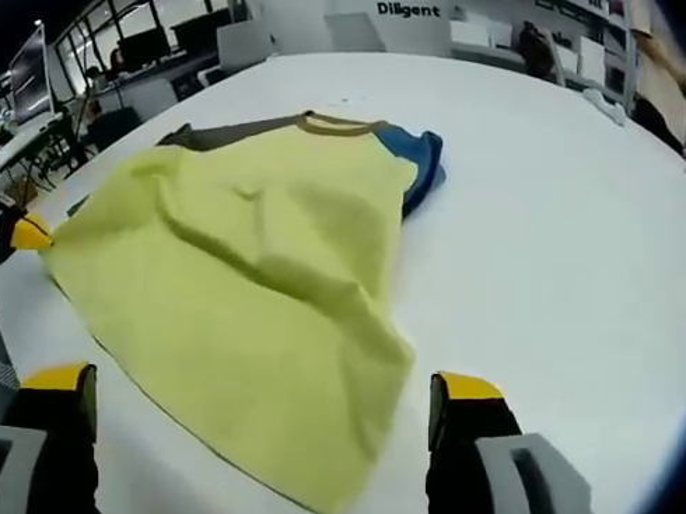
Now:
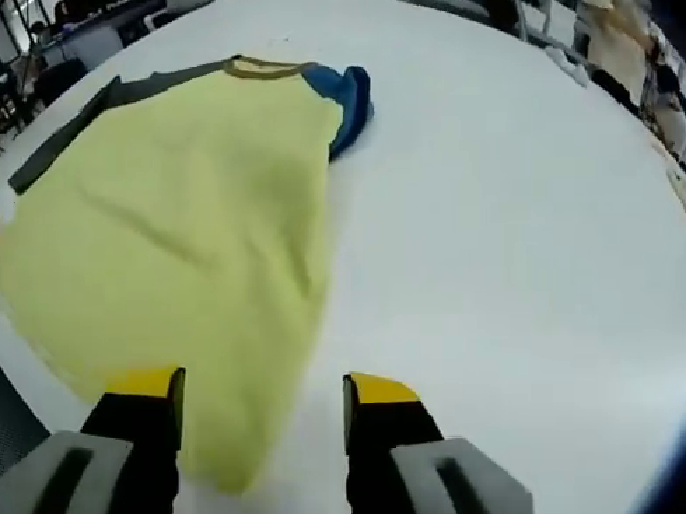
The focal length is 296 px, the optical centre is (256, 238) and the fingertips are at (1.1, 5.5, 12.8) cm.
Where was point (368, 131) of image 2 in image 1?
[440, 191]
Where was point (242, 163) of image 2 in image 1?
[320, 210]
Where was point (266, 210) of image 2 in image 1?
[345, 255]
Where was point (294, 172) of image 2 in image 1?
[370, 223]
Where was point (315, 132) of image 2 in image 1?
[390, 187]
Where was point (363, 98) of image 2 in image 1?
[435, 160]
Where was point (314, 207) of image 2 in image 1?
[389, 256]
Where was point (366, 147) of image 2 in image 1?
[439, 208]
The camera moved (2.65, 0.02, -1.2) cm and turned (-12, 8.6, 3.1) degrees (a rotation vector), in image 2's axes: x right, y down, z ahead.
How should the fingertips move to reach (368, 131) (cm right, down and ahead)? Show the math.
Same point in image 1: (440, 191)
Lens distortion: too large to triangulate
Estimated depth: about 25.3 cm
Right of the camera: about 10.6 cm
Down from the camera: about -10.2 cm
Offset = (right, down, depth) - fingertips = (10.6, -10.2, 25.3) - (1.1, 5.5, 12.8) = (9.5, -15.7, 12.5) cm
If I closed now, would that point be between the fingertips? no
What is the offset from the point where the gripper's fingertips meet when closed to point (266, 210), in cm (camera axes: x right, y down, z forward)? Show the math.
Same point in image 1: (345, 255)
Lens distortion: too large to triangulate
Estimated depth: about 20.3 cm
Right of the camera = (x - centre x) * depth / focal length = (266 - 256) * 20.3 / 296 = 0.7 cm
Down from the camera = (y - centre y) * depth / focal length = (210 - 238) * 20.3 / 296 = -1.9 cm
Offset = (right, down, depth) - fingertips = (0.7, -1.9, 20.3) - (1.1, 5.5, 12.8) = (-0.4, -7.4, 7.5) cm
If I closed now, would that point be between the fingertips? no
